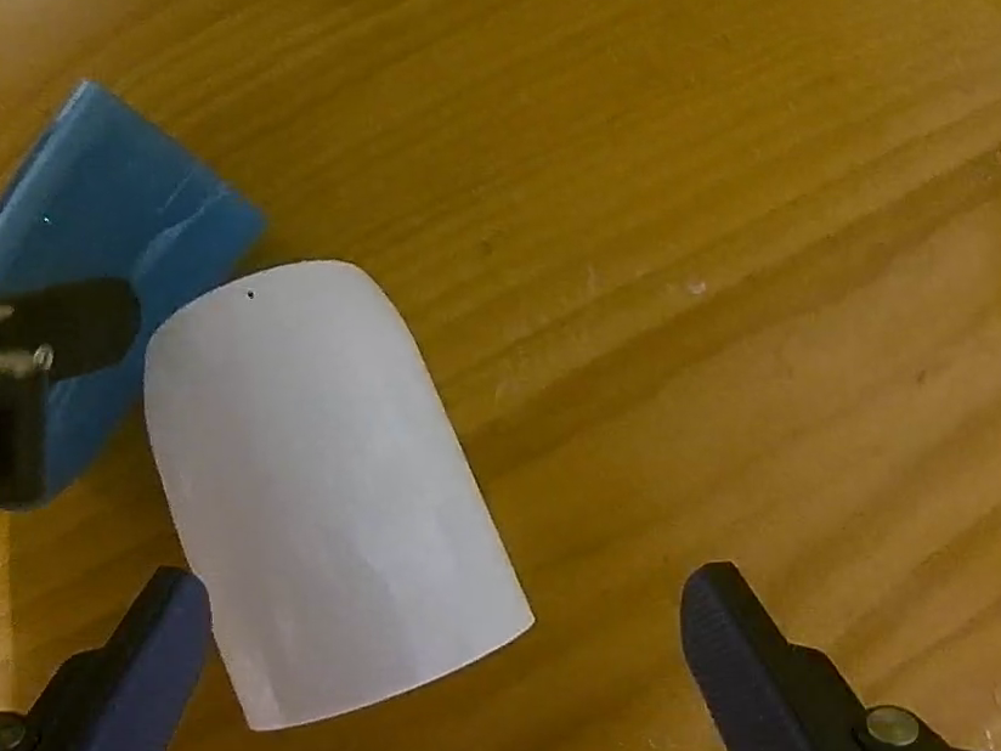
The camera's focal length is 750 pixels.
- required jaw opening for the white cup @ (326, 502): 0.062 meters
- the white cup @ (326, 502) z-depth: 0.136 meters
